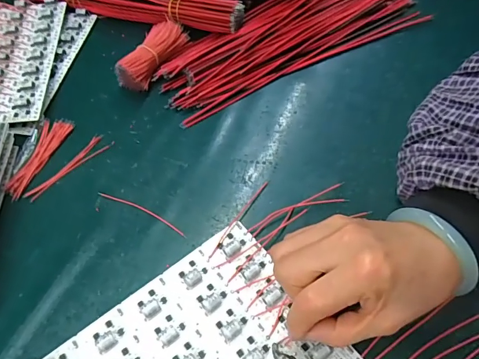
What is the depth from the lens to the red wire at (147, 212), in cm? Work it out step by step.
Opposite edges: (98, 192), (184, 235)
True size across the line of sight ≈ 8.8 cm
Apparent size = √((184 − 98)² + (235 − 192)²) = 96 px
Focal length ≈ 380 px
Depth = focal length × true size / apparent size = 380 × 8.8 / 96 = 34.8 cm
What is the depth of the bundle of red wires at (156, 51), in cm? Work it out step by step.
Opposite edges: (177, 23), (123, 86)
True size across the line of sight ≈ 9.5 cm
Apparent size = √((177 − 123)² + (86 − 23)²) = 83 px
Depth = focal length × true size / apparent size = 380 × 9.5 / 83 = 43.5 cm
